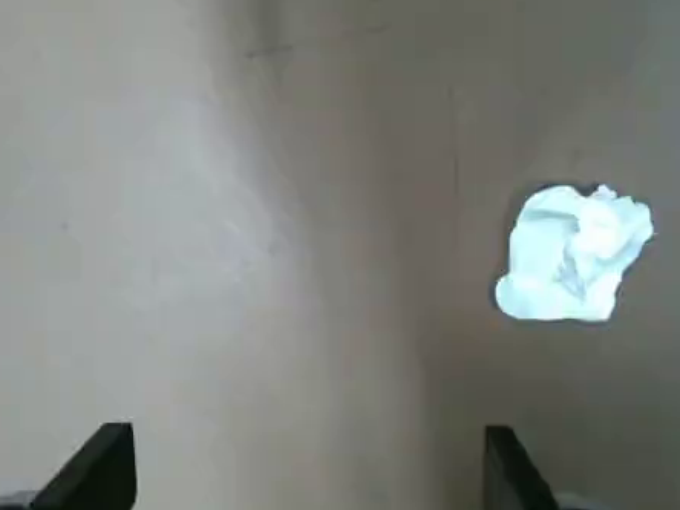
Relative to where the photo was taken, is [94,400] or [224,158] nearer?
[224,158]

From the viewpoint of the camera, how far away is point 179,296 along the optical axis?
0.291m

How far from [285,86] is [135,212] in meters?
0.091

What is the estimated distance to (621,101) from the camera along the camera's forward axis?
0.253 metres

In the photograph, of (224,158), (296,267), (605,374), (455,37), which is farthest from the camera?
(605,374)

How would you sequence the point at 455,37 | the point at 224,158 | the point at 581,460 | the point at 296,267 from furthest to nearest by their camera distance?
1. the point at 581,460
2. the point at 296,267
3. the point at 224,158
4. the point at 455,37

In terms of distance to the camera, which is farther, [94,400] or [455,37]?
[94,400]

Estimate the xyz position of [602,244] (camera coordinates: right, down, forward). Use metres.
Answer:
(0.123, -0.005, 0.276)

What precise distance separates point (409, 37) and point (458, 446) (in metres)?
0.214

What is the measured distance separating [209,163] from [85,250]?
0.076 metres

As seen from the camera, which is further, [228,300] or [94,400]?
[94,400]

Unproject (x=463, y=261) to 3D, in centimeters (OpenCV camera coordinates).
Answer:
(5.9, 0.3, 28.3)

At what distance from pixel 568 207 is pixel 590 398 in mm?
110

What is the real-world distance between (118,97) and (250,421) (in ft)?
0.581

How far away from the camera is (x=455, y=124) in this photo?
0.258 m

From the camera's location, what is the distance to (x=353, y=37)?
0.800 ft

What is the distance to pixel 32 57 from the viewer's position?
0.248 m

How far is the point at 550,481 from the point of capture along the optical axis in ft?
1.100

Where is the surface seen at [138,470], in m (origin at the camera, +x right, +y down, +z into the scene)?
(-0.113, 0.121, 0.334)

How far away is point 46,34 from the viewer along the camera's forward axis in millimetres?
244

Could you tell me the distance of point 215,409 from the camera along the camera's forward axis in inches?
12.49

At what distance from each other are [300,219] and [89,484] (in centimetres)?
17.2

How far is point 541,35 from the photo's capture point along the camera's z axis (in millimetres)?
243
